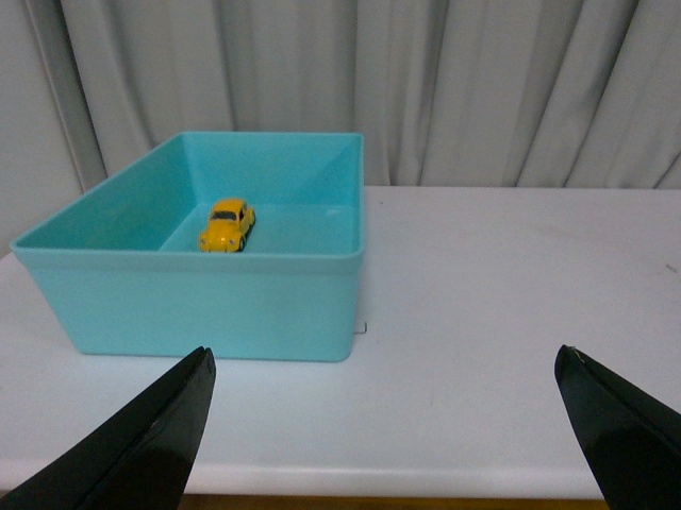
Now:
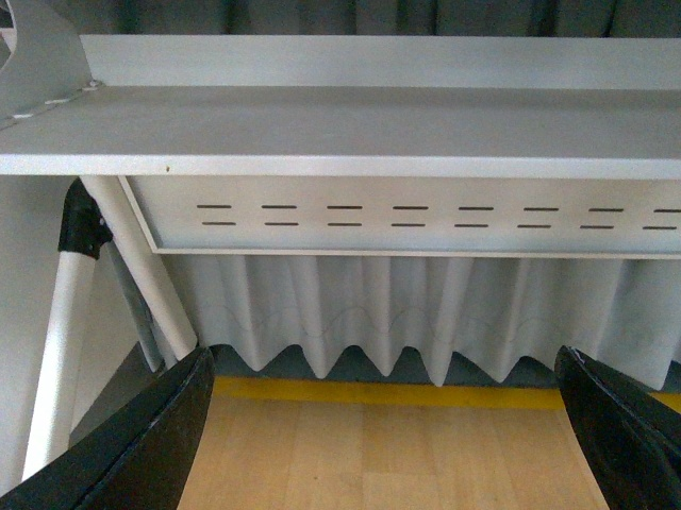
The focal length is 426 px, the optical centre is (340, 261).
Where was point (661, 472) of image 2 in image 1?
on the gripper
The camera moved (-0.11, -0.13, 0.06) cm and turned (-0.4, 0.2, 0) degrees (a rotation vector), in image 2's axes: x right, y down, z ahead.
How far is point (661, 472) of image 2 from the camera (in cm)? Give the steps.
Same point in image 1: it moves with the camera, so can't triangulate
Depth by eye ≈ 6.9 cm
